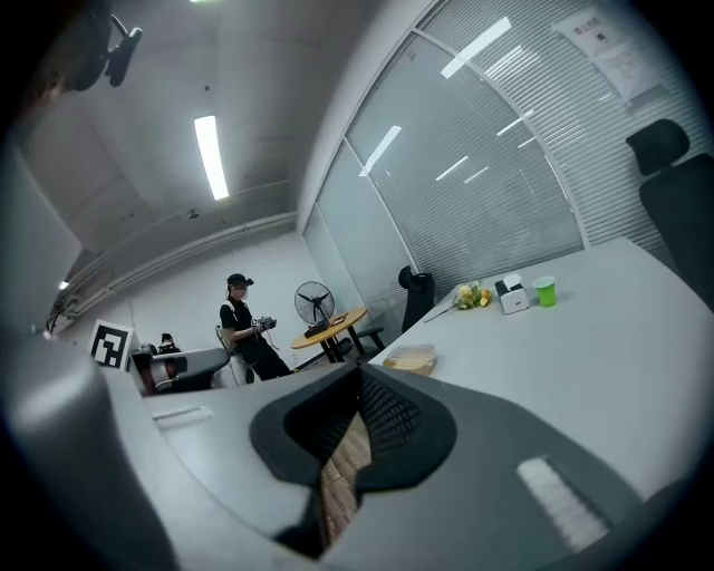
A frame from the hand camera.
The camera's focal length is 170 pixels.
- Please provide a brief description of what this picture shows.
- A wide-angle view from a gripper camera shows an office with a white table holding several small items, a glass partition with blinds, and a person in dark clothing near a round wooden table in the background.
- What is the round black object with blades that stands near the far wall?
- It is an electric fan.
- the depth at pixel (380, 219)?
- Depth: 4.6 ft.
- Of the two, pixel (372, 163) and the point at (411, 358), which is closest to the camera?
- The point at (411, 358), it seems.
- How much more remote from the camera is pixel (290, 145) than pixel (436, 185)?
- Estimated 3.8 ft.
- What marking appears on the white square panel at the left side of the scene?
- A black-and-white blocky fiducial pattern.
